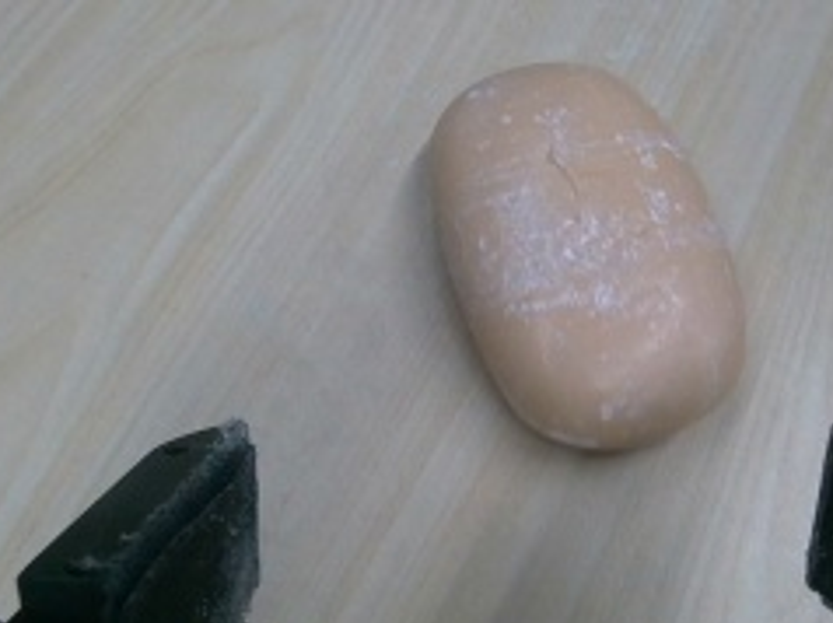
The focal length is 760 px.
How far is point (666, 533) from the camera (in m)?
0.161
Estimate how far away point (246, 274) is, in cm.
18.0
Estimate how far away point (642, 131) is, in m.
0.165
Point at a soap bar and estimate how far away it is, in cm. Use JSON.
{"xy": [579, 236], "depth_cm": 15.4}
